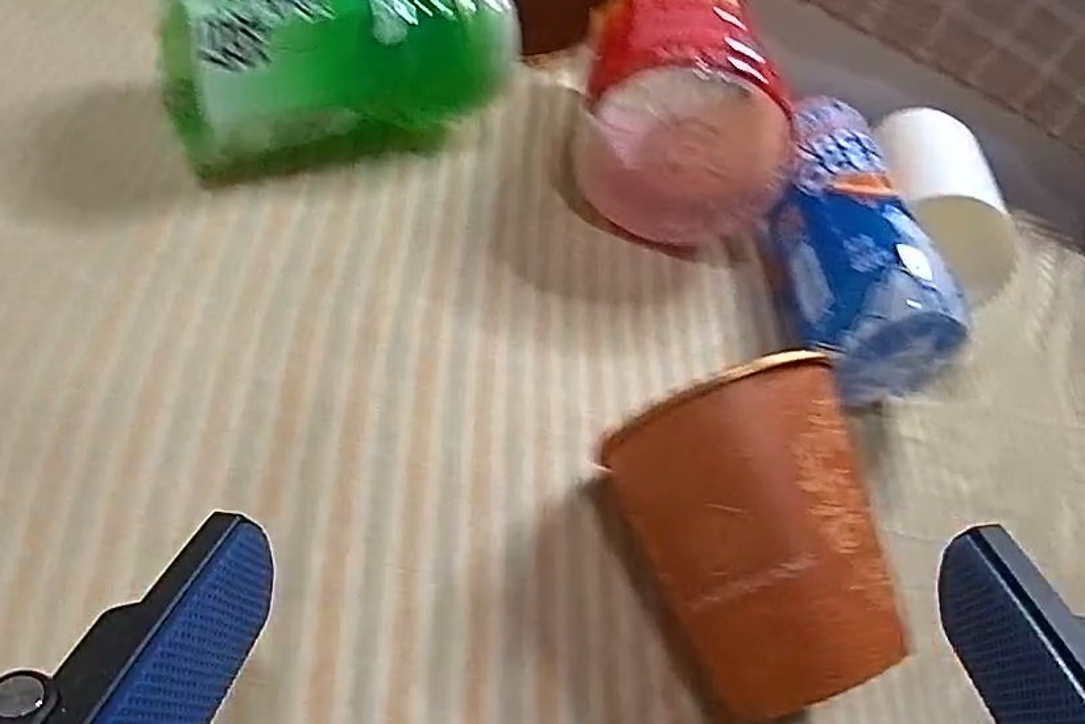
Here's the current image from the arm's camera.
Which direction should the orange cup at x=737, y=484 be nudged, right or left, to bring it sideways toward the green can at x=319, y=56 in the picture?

left

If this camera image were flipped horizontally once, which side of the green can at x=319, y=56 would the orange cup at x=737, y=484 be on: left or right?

left

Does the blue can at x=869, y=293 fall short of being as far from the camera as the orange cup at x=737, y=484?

no

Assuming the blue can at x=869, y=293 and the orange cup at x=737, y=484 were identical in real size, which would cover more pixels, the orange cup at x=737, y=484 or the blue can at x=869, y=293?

the orange cup

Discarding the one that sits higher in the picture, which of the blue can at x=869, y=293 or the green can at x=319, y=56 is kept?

the blue can

